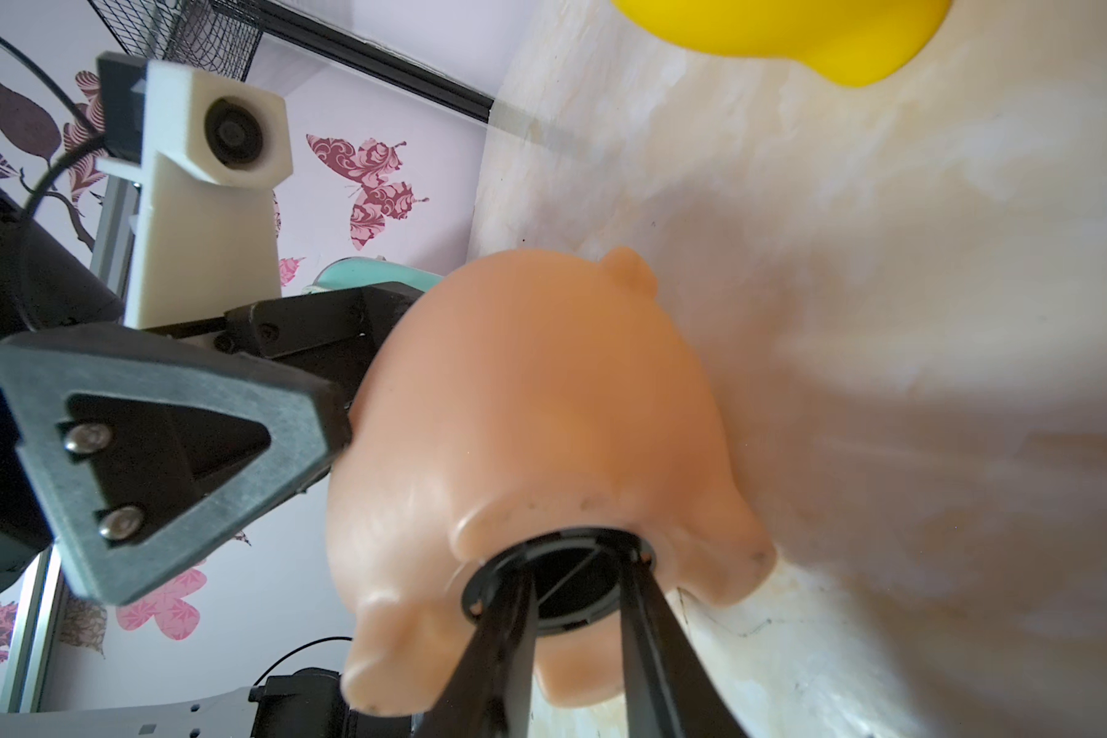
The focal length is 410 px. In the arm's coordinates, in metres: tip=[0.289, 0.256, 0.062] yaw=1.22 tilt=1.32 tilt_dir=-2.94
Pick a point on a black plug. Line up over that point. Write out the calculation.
Black plug: pixel (568, 575)
Where the gripper would land: (578, 591)
Error right in the picture ≈ 0.007 m (as if seen from straight overhead; perspective puts the point's pixel left of the landing spot)
Error up in the picture ≈ 0.002 m
Picture right, in the arm's axes = (cos(yaw), sin(yaw)) = (cos(1.22), sin(1.22)) = (0.344, 0.939)
Picture up, in the arm's axes = (-sin(yaw), cos(yaw)) = (-0.939, 0.344)
Move = error right × picture right + error up × picture up = 0.007 × (0.344, 0.939) + 0.002 × (-0.939, 0.344) = (0.001, 0.007) m
New position = tip + move = (0.289, 0.256) + (0.001, 0.007) = (0.290, 0.263) m
Length of the move = √(0.001² + 0.007²) = 0.007 m
Lined up to begin with (within 0.02 m)? 0.007 < 0.02, so yes
